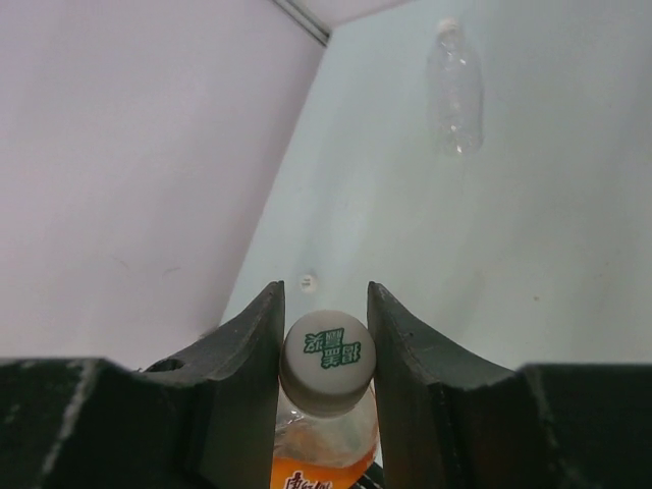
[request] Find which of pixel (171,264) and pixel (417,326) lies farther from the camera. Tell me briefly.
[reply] Farther: pixel (171,264)
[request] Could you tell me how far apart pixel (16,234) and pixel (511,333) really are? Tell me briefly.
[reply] Around 29.2 inches.
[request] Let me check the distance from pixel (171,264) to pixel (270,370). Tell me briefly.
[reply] About 30.2 inches apart.
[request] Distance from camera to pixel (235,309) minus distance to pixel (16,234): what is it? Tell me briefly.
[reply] About 7.0 inches further away.
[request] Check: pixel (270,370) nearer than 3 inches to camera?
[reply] no
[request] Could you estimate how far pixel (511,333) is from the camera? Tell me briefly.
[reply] 16.4 inches.
